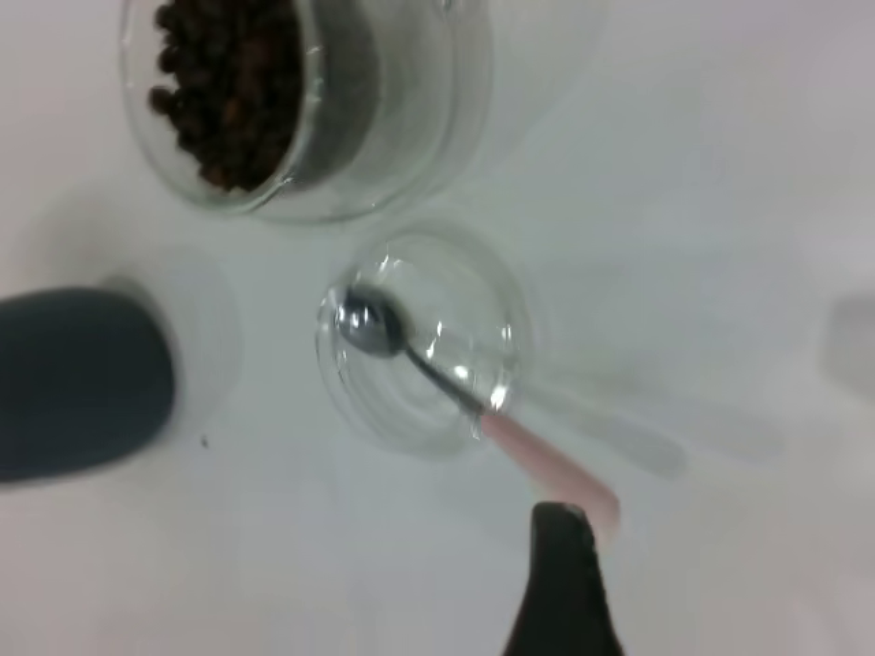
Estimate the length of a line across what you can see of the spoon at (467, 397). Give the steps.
Real span: about 13.6 cm
Edges: (344, 299), (618, 519)
Span in pixels = sqrt((618 - 344)^2 + (519 - 299)^2) = 351 px
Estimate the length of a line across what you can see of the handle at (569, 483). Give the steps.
Real span: about 5.6 cm
Edges: (499, 415), (615, 529)
Span in pixels = sqrt((615 - 499)^2 + (529 - 415)^2) = 163 px
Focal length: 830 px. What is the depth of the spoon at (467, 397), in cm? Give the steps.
Distance from the camera = focal length * real span / span in pixels = 830 * 13.6 / 351 = 32.2 cm
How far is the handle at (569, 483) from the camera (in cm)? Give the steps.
Distance from the camera = focal length * real span / span in pixels = 830 * 5.6 / 163 = 28.5 cm
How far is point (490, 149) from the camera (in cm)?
28.5
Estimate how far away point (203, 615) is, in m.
0.435
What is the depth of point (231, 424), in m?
0.395
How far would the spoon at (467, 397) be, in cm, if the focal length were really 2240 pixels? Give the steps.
Distance from the camera = focal length * real span / span in pixels = 2240 * 13.6 / 351 = 86.8 cm
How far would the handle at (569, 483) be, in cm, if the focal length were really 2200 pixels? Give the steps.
Distance from the camera = focal length * real span / span in pixels = 2200 * 5.6 / 163 = 75.6 cm
